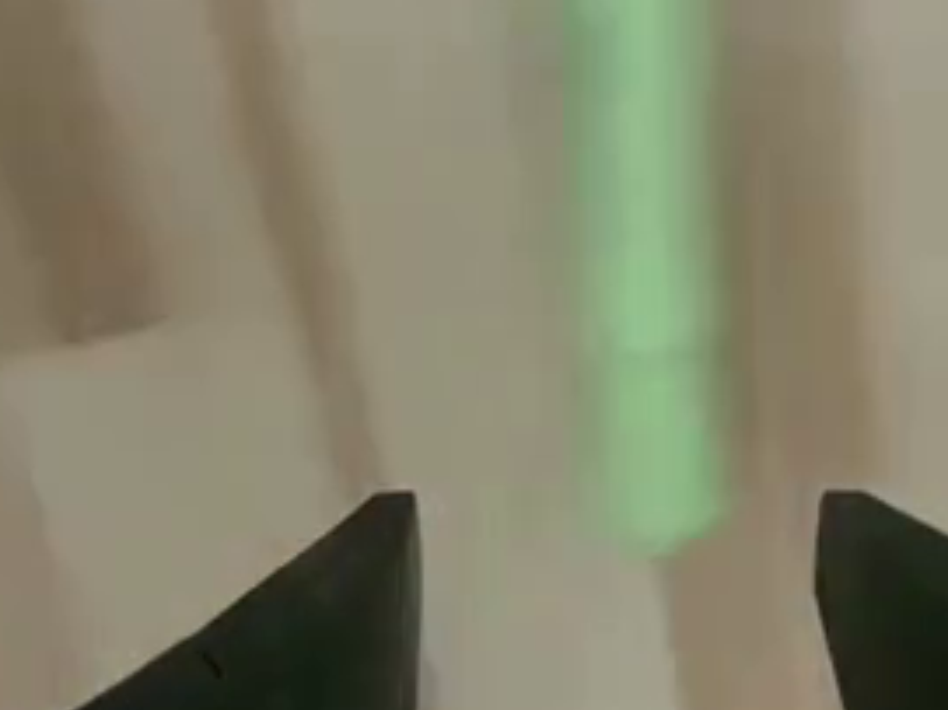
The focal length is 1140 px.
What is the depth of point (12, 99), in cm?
15.0
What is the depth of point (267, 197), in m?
0.155
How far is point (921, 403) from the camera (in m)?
0.168
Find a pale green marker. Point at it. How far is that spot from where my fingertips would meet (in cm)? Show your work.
Where the fingertips would meet: at (620, 530), depth ≈ 10.9 cm
Pale green marker: at (627, 113), depth ≈ 15.4 cm
Forward = object depth - fingertip depth = 15.4 - 10.9 = 4.5 cm
Right of the fingertips ≈ 0.5 cm
Down from the fingertips ≈ -4.9 cm
Total distance = √(forward² + right² + down²) = √(4.5² + 0.5² + (-4.9)²) = 6.7 cm
